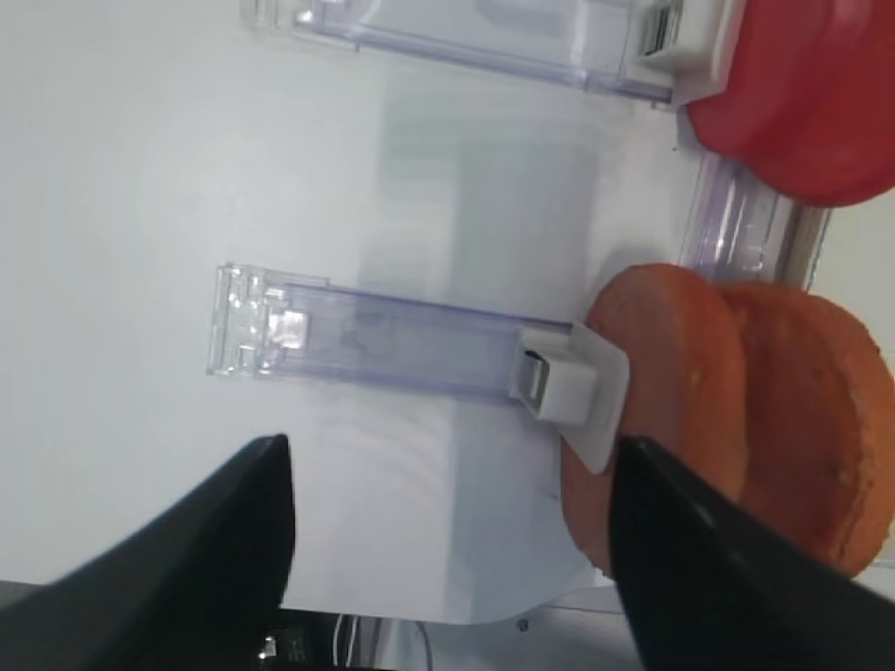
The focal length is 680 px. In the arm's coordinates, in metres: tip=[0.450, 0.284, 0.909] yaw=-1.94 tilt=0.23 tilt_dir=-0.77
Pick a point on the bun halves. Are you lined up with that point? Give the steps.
Bun halves: pixel (727, 411)
Where the gripper would land: (416, 323)
Error right in the picture ~ 0.069 m
Error up in the picture ~ -0.004 m
Picture right, in the arm's axes = (cos(yaw), sin(yaw)) = (cos(-1.94), sin(-1.94)) = (-0.361, -0.933)
Picture up, in the arm's axes = (-sin(yaw), cos(yaw)) = (0.933, -0.361)
Move = error right * picture right + error up * picture up = 0.069 * (-0.361, -0.933) + (-0.004) * (0.933, -0.361) = (-0.029, -0.063) m
Goal = tip + move = (0.450, 0.284) + (-0.029, -0.063) = (0.421, 0.221) m
Length of the move = sqrt((-0.029)**2 + (-0.063)**2) = 0.069 m
Lined up (within 0.02 m)? 0.069 >= 0.02, so no
